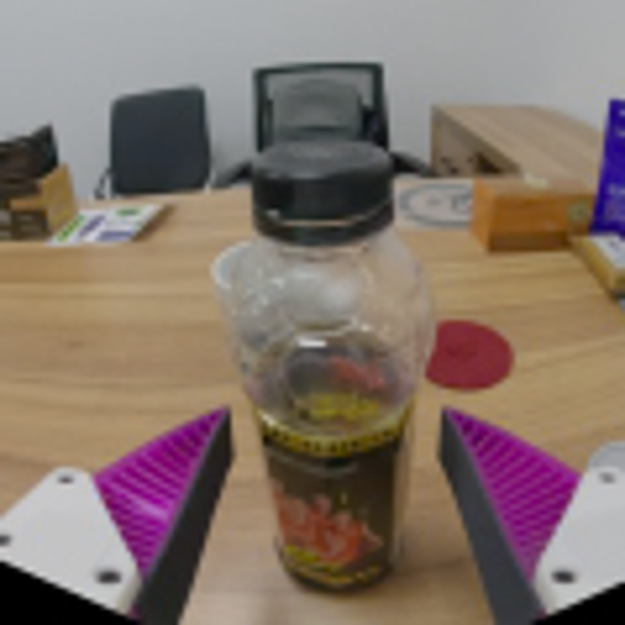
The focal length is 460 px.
Which of these is closer to the viewer: the spot at pixel 149,139 or the dark red round coaster-like disc at 470,349?
(A) the spot at pixel 149,139
(B) the dark red round coaster-like disc at 470,349
(B) the dark red round coaster-like disc at 470,349
how far away is the spot at pixel 259,60 from the orange-brown block at 538,212
(A) 1.385 meters
(B) 2.653 meters
(A) 1.385 meters
depth check: the spot at pixel 259,60 beyond the orange-brown block at 538,212?
(A) No
(B) Yes
(B) Yes
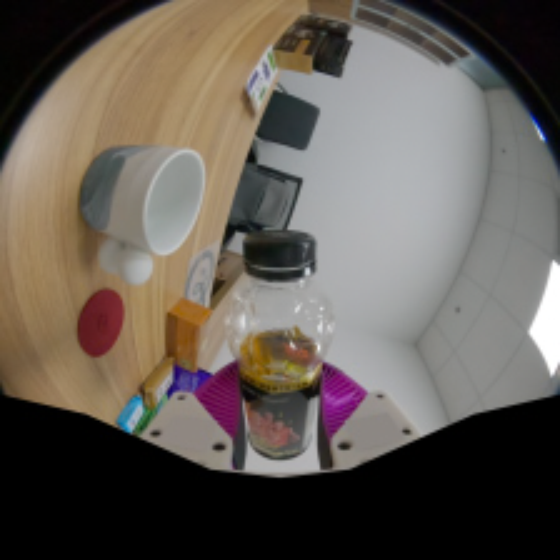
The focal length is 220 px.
Which of these is closer to the viewer: the black cap at 281,253 or the round red coaster at 101,318?
(A) the black cap
(B) the round red coaster
(A) the black cap
how far away is the white mug at 146,196 from the black cap at 281,253
(A) 0.299 meters
(B) 0.095 meters
(C) 0.168 meters
(B) 0.095 meters
depth check: the spot at pixel 391,236 beyond the white mug at 146,196?
(A) No
(B) Yes
(B) Yes
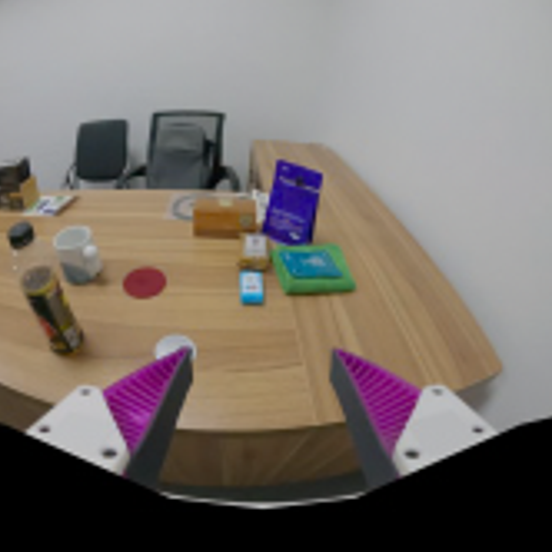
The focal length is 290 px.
Which of these is closer to the viewer: the purple sign at 294,207 or the counter at 91,350?
(A) the purple sign
(B) the counter
(B) the counter
how far away is the purple sign at 294,207 from the green box at 320,284
(A) 0.294 meters
(B) 0.208 meters
(B) 0.208 meters
depth check: the white wall at 390,41 beyond the red coaster at 144,280?
(A) No
(B) Yes
(B) Yes
